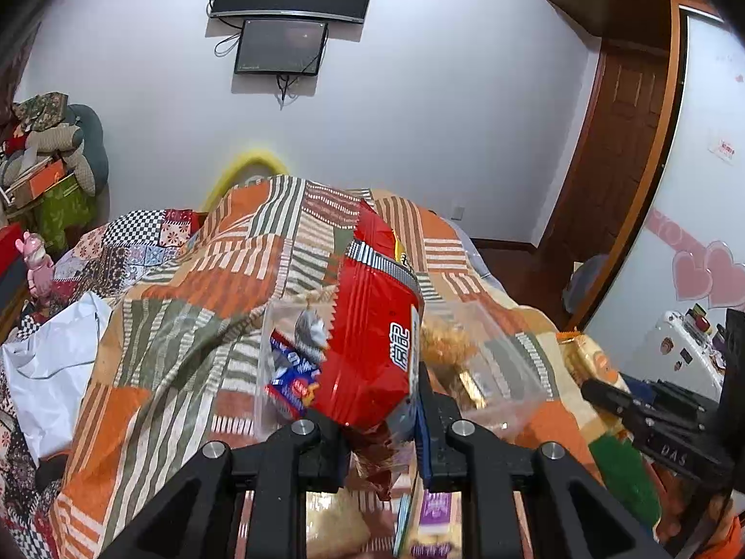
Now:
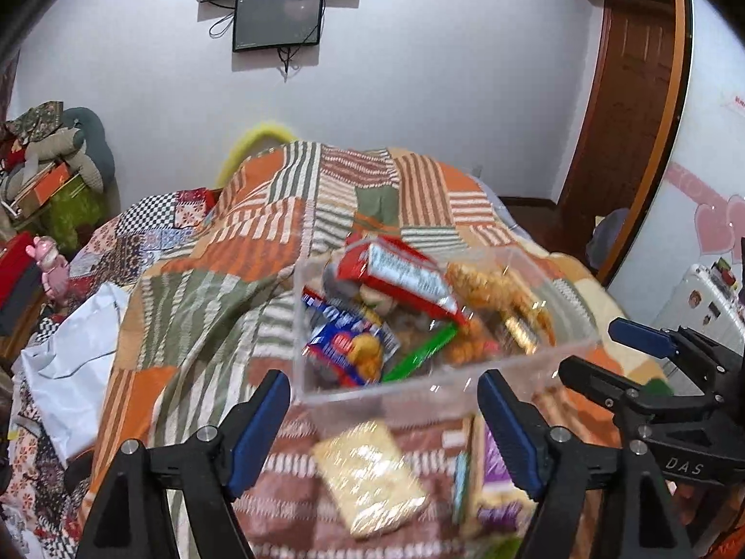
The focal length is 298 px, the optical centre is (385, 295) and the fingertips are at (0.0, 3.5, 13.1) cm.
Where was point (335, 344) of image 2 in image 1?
[293, 387]
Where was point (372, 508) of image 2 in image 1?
[316, 535]
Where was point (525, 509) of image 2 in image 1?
[455, 550]
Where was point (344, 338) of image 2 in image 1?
[301, 384]
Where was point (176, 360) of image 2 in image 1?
[151, 384]
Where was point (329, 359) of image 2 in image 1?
[287, 400]
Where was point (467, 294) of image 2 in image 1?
[423, 349]
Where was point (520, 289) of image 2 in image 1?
[475, 344]
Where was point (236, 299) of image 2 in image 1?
[209, 333]
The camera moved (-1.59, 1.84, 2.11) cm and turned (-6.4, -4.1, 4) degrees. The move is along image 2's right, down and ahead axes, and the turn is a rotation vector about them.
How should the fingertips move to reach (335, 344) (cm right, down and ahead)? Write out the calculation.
In image 1: (293, 387)
Lens distortion: too large to triangulate
Estimated depth: about 21.4 cm
Right of the camera = (x - centre x) * depth / focal length = (335 - 385) * 21.4 / 298 = -3.6 cm
Down from the camera = (y - centre y) * depth / focal length = (344 - 295) * 21.4 / 298 = 3.5 cm
Offset = (right, down, depth) - fingertips = (-3.6, 3.5, 21.4) - (0.0, 3.5, 13.1) = (-3.6, 0.0, 8.3) cm
Between the fingers? no
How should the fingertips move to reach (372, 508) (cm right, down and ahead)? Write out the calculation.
In image 1: (316, 535)
Lens distortion: too large to triangulate
Estimated depth: about 14.8 cm
Right of the camera: about -0.8 cm
Down from the camera: about 13.0 cm
Offset = (right, down, depth) - fingertips = (-0.8, 13.0, 14.8) - (0.0, 3.5, 13.1) = (-0.8, 9.5, 1.7) cm
Between the fingers? no
